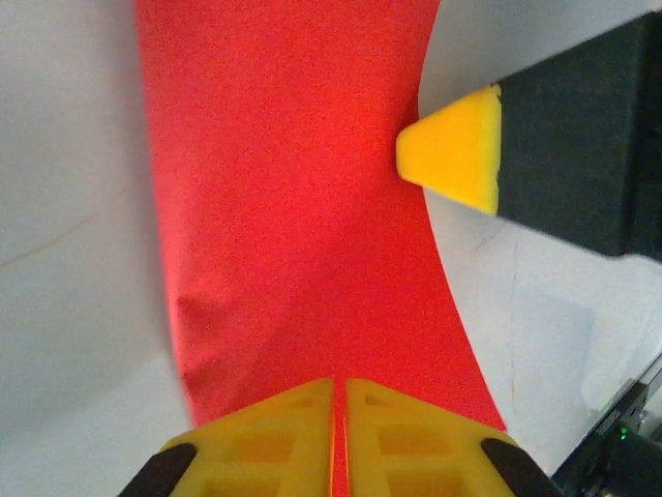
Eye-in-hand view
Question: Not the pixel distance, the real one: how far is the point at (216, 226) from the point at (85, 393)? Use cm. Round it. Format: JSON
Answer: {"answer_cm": 5}

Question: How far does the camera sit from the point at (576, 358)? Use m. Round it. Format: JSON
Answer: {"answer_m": 0.30}

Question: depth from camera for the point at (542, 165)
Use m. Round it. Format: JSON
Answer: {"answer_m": 0.10}

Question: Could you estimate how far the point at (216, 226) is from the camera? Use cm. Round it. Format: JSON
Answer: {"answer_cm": 10}

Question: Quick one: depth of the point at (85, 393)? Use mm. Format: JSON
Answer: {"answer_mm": 94}

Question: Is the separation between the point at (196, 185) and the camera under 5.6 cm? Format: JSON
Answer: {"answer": false}

